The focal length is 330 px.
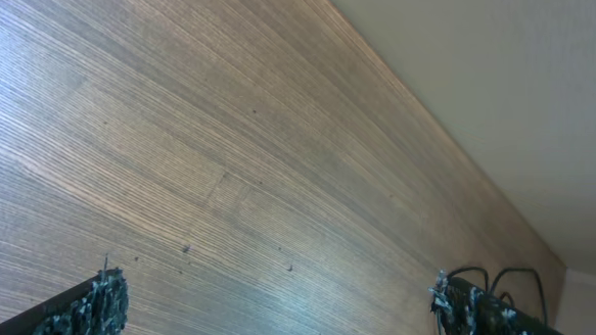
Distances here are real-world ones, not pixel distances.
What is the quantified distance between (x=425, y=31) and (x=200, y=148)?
1.096ft

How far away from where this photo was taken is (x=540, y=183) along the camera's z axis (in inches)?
24.82

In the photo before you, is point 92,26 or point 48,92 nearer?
point 48,92

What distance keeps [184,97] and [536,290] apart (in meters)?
0.898

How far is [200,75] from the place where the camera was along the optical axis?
369mm

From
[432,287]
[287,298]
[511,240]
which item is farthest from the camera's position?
[511,240]

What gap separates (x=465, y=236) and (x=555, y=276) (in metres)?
0.422

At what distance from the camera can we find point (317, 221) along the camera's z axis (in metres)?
0.450

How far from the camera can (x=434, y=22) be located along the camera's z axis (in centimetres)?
43.4

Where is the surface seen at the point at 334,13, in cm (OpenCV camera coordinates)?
(5.2, -21.9, 47.6)

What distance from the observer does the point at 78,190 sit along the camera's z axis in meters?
0.302

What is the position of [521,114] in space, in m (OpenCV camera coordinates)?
(0.336, -0.079, 0.504)

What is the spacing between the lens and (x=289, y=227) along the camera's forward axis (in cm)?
42.6

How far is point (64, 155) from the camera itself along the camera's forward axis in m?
0.297

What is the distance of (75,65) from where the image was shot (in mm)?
304

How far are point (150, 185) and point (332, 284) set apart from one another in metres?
0.277

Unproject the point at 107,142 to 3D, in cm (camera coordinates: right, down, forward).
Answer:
(-18.5, -2.4, 31.6)

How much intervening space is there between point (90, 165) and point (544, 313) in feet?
3.331

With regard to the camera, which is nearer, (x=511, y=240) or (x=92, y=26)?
(x=92, y=26)

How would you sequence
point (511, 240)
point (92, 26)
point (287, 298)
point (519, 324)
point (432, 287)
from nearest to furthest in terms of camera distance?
1. point (519, 324)
2. point (92, 26)
3. point (287, 298)
4. point (432, 287)
5. point (511, 240)

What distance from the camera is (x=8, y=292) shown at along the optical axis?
272mm

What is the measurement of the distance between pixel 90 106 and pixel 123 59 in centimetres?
5.7
